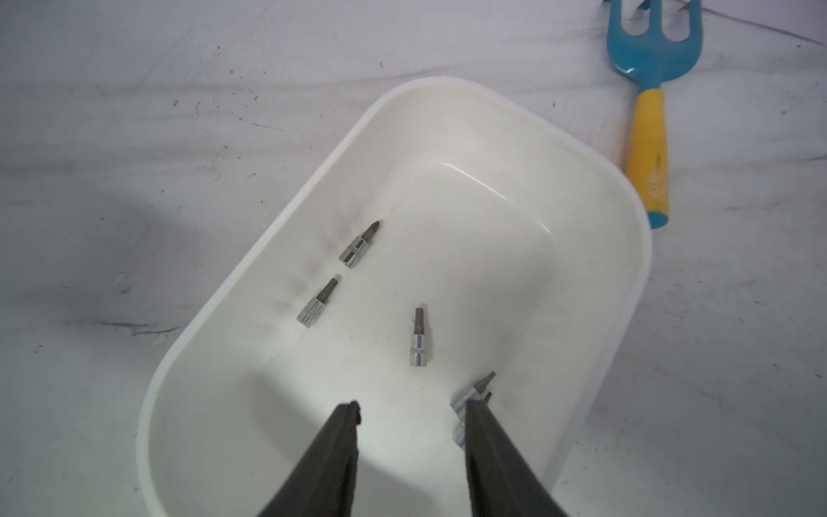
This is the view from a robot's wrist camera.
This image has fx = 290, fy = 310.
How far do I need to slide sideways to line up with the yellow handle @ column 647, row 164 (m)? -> right: 0.165 m
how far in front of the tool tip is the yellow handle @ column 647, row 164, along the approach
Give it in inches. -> about 5.7 in
